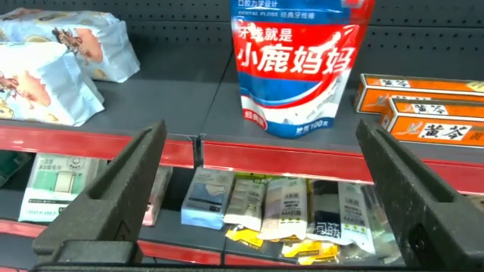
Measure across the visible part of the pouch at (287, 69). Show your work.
Actual size ≈ 13.6 cm
Endpoints: (237, 69), (352, 69)
Apparent size = 352 - 237 = 115 px
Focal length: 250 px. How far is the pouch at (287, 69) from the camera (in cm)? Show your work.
Depth = focal length · actual size / apparent size = 250 · 13.6 / 115 = 29.6 cm
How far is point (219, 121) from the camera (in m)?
0.37
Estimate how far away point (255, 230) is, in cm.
64.4
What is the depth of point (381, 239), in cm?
58.8
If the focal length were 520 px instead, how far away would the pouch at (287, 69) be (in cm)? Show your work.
Depth = focal length · actual size / apparent size = 520 · 13.6 / 115 = 61.5 cm
